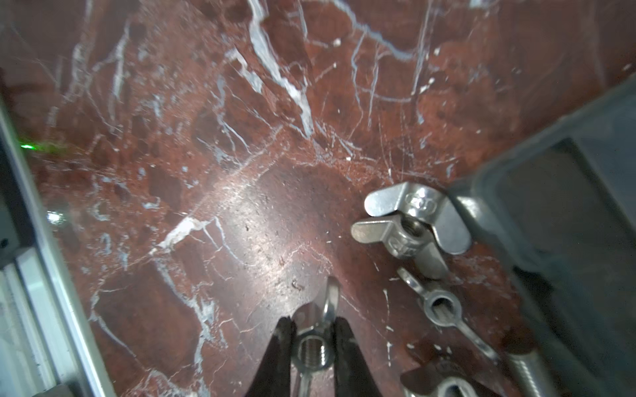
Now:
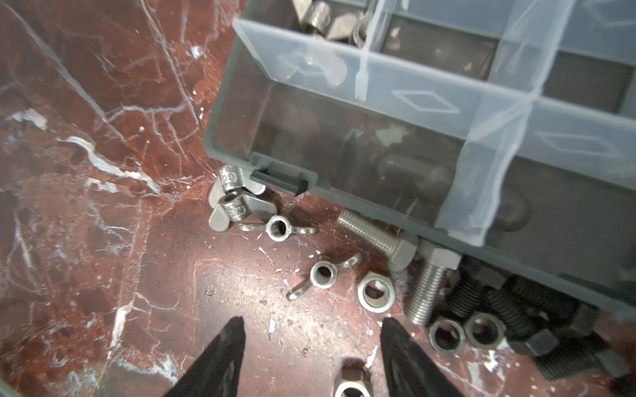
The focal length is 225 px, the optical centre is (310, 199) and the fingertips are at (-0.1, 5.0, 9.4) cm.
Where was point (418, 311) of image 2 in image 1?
out of view
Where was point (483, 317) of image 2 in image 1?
out of view
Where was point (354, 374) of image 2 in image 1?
out of view
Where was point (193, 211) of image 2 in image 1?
[335, 190]
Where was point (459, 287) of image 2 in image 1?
out of view
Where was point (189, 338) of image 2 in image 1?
[245, 307]
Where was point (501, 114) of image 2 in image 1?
out of view
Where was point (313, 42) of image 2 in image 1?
out of view
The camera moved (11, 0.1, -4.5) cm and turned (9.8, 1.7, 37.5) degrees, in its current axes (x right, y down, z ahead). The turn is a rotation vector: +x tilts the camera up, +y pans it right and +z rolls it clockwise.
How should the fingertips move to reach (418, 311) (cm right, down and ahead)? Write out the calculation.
Match in image 1: out of view, so can't triangulate
Estimated depth ≈ 13.9 cm
Right of the camera ≈ 6.7 cm
Down from the camera ≈ 6.5 cm
From the fingertips = (right, down, depth) - fingertips = (6.7, 6.5, 13.9) - (-0.1, 5.0, 9.4) = (6.8, 1.5, 4.5) cm
Is that point where the fingertips would close? no
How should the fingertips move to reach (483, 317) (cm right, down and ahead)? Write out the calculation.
Match in image 1: out of view, so can't triangulate
Estimated depth ≈ 13.4 cm
Right of the camera ≈ 10.4 cm
Down from the camera ≈ 6.6 cm
From the fingertips = (right, down, depth) - fingertips = (10.4, 6.6, 13.4) - (-0.1, 5.0, 9.4) = (10.5, 1.6, 4.0) cm
Is that point where the fingertips would close? no
